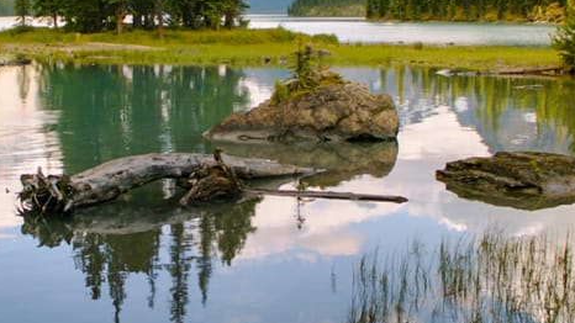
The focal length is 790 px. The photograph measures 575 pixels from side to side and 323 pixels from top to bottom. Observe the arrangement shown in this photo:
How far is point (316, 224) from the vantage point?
15.5 m

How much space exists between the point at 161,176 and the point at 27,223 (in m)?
3.36

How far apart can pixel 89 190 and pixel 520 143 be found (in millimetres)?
14288

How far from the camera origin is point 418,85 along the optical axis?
42504 mm

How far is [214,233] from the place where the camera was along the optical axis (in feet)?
47.7

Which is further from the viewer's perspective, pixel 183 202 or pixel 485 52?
pixel 485 52

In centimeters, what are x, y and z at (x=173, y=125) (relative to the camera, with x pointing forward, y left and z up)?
(2767, 405, 129)

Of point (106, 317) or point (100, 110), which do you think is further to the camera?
point (100, 110)

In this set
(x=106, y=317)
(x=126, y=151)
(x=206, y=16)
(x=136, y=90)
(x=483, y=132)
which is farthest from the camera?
(x=206, y=16)

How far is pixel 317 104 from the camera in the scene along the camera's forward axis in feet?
85.0

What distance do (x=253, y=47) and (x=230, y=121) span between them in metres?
39.1

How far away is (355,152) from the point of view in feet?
78.4

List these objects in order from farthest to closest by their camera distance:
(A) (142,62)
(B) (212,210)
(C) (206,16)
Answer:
(C) (206,16) → (A) (142,62) → (B) (212,210)

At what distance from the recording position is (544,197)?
58.7 ft

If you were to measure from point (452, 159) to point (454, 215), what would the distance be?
645cm

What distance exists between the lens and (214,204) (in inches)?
658

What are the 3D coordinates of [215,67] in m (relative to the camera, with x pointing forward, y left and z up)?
(51.46, 4.78, 6.21)

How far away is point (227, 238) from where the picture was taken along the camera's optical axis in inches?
563

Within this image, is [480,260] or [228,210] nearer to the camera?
[480,260]

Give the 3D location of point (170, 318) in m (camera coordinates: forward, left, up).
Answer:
(10.47, 1.54, -2.04)

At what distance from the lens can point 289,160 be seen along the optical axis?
2208 centimetres

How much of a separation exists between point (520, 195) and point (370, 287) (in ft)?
24.6

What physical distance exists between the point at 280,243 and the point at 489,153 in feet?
35.7
